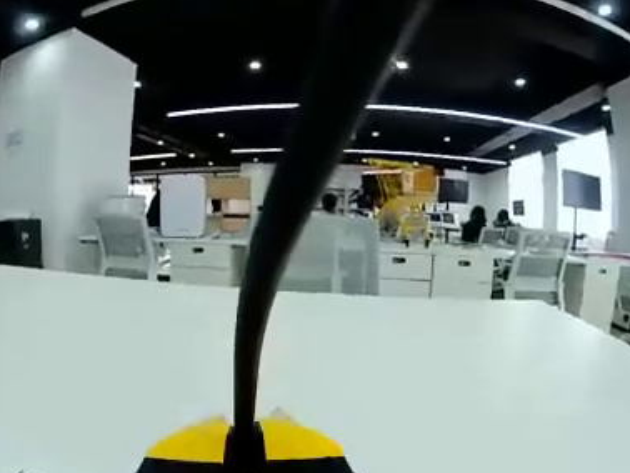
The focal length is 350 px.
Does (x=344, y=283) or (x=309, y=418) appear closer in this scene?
(x=309, y=418)

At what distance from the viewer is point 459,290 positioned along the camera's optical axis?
196.5 centimetres

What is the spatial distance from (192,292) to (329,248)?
0.598 meters

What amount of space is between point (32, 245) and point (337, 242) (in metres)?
2.221

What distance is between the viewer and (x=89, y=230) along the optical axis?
8.122 feet

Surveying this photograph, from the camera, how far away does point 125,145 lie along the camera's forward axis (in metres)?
2.962

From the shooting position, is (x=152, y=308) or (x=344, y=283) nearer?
(x=152, y=308)

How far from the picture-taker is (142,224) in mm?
2041

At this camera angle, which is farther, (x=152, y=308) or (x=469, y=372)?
(x=152, y=308)

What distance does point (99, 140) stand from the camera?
2564 mm

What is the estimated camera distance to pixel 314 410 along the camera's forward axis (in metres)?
0.256

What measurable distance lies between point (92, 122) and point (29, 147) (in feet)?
1.970

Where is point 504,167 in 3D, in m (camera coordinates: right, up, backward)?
(3.717, 1.324, -6.024)

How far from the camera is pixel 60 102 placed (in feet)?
6.696

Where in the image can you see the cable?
(324, 142)

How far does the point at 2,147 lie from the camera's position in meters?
2.068

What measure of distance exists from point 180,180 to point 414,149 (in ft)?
15.694

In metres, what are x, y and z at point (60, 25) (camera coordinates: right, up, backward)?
(-2.216, 2.051, -2.193)
